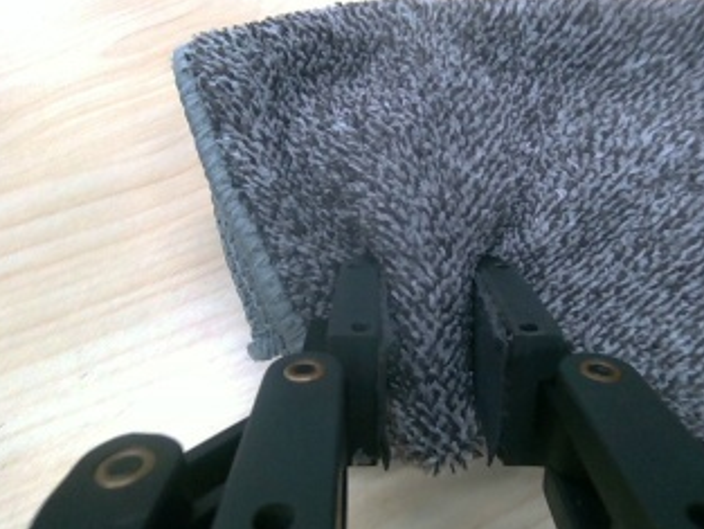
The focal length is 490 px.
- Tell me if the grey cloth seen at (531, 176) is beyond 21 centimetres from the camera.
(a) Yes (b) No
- (b)
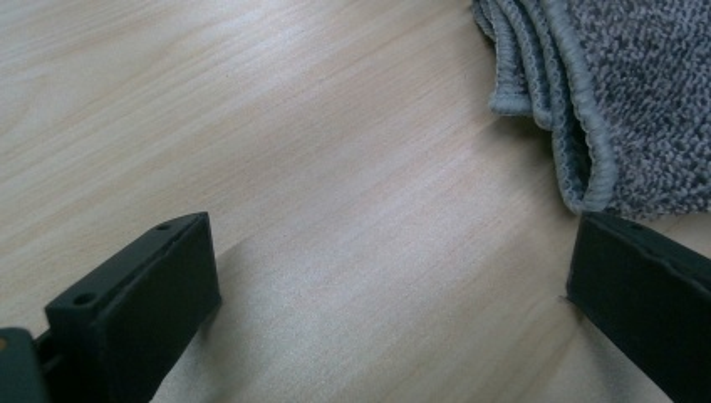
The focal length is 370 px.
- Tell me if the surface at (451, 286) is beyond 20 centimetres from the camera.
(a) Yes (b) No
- (b)
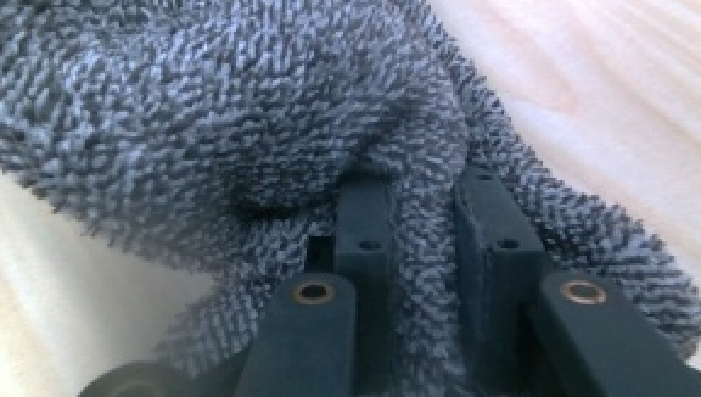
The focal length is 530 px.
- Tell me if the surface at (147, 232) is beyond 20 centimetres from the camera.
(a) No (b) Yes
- (a)
